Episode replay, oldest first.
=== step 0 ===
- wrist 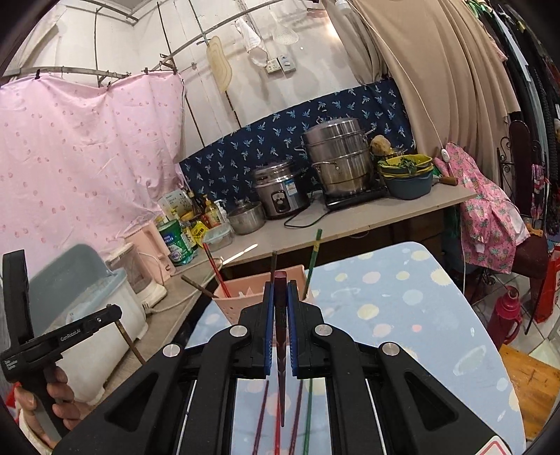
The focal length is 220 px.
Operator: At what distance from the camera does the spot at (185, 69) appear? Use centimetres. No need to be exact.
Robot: ~107 cm.
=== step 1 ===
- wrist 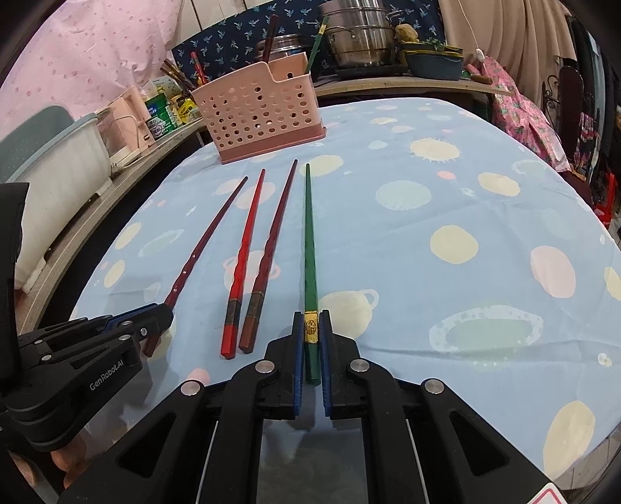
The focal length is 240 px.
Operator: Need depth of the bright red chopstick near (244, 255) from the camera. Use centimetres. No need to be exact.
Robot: ~18 cm.
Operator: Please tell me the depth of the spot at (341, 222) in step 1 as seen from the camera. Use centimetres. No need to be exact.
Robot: ~19 cm.
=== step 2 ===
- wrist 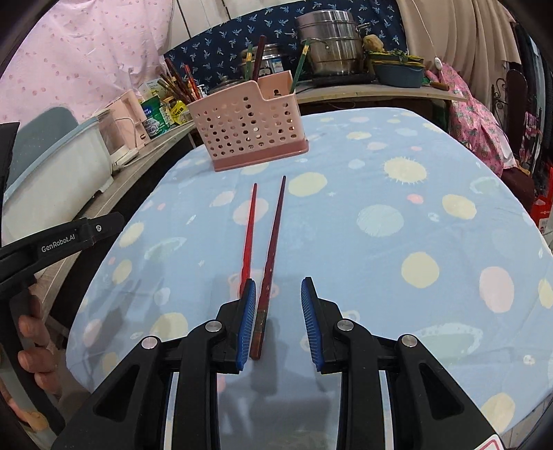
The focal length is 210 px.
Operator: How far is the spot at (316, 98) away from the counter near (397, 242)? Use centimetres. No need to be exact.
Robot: ~62 cm.
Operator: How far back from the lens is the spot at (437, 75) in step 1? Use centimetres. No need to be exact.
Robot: ~56 cm.
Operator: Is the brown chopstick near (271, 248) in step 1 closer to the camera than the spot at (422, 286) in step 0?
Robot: Yes.
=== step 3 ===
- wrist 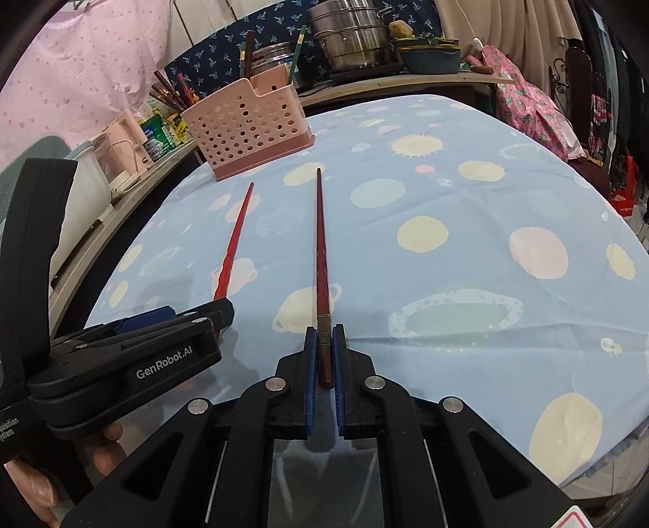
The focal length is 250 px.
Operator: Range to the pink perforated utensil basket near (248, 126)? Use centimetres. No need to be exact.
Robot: ~32 cm.
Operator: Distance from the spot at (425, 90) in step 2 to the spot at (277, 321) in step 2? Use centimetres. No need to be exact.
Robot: ~91 cm.
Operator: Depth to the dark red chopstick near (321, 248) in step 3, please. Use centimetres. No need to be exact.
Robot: ~18 cm.
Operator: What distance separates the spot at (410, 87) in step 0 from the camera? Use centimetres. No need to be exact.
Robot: ~79 cm.
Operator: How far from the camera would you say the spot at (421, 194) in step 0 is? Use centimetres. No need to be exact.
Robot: ~72 cm.
